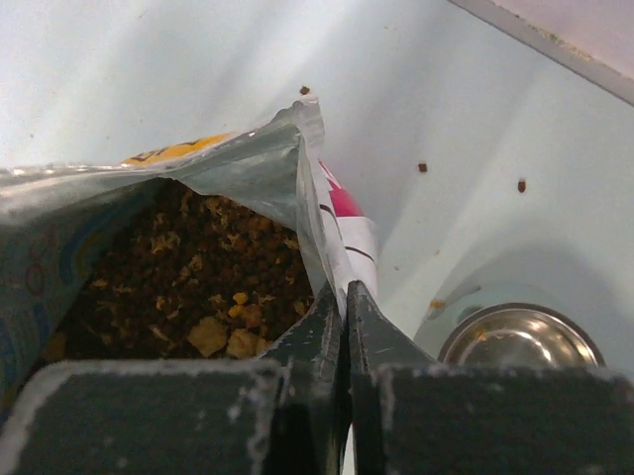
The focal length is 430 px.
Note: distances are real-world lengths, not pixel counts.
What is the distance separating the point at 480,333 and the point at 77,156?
0.419 m

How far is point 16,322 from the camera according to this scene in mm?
207

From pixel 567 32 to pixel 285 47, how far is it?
0.878ft

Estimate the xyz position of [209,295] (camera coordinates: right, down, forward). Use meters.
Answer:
(-0.066, 0.036, 0.271)

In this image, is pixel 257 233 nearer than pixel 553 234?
Yes

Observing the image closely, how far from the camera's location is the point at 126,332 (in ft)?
0.933

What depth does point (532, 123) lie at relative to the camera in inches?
15.08

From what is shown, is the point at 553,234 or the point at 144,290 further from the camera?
the point at 553,234

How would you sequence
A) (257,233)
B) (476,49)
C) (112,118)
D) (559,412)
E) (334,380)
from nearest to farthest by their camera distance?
(559,412), (334,380), (257,233), (476,49), (112,118)

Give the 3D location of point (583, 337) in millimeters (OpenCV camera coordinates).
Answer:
(203, 76, 307)

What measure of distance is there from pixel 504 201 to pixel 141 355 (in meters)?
0.321

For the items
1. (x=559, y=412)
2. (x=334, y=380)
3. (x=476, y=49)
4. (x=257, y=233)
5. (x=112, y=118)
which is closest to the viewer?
(x=559, y=412)

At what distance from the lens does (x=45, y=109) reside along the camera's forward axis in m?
0.452

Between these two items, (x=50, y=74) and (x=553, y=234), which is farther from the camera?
(x=50, y=74)

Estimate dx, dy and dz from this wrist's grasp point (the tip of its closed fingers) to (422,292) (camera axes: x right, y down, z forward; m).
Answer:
(0.086, 0.032, 0.232)

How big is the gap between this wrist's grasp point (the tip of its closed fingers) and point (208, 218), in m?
0.144

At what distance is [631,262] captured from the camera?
0.359 metres

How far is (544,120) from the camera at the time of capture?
0.382 m

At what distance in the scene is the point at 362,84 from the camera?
409 millimetres

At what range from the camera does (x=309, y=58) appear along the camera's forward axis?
419mm

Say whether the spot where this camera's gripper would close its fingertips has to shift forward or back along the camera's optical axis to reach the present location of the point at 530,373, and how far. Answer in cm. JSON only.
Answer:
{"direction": "back", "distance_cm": 11.6}

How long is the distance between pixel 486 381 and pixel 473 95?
412mm

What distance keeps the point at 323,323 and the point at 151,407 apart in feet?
0.236

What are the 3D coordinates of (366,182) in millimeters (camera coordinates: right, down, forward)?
(47, -52, 399)

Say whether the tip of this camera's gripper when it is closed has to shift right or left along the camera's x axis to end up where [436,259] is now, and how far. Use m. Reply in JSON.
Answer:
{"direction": "right", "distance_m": 0.099}

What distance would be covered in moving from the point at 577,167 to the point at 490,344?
7.14 inches

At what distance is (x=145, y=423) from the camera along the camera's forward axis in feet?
0.108
